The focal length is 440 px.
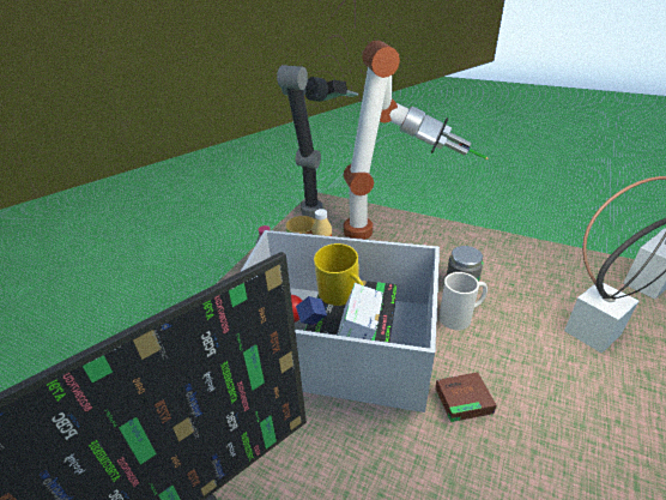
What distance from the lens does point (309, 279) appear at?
1.087 metres

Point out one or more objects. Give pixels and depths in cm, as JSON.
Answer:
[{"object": "box", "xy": [465, 397], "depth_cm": 81.8}, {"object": "cube", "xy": [310, 311], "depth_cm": 84.4}, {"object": "mug", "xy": [460, 302], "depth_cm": 94.1}]

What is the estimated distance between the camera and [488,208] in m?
2.745

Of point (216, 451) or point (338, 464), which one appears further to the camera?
point (338, 464)

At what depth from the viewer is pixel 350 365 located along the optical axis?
31.08 inches

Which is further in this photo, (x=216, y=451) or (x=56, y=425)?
(x=216, y=451)

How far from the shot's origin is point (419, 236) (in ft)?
4.222

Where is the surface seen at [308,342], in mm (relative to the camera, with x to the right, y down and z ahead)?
(-44, 164, 777)

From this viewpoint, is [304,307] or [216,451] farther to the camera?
[304,307]

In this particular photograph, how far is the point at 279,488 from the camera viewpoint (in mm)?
719

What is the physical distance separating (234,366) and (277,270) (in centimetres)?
12.4

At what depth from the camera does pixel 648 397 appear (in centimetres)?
83.9

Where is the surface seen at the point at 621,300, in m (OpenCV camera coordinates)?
(0.586, 0.103, 0.905)

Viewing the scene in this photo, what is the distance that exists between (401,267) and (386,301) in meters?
0.107

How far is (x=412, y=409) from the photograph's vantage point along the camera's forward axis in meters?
0.828

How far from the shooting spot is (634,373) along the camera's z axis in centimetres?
88.4

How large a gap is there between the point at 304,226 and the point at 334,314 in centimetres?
40.7

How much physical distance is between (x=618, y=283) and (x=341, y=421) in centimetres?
78.1
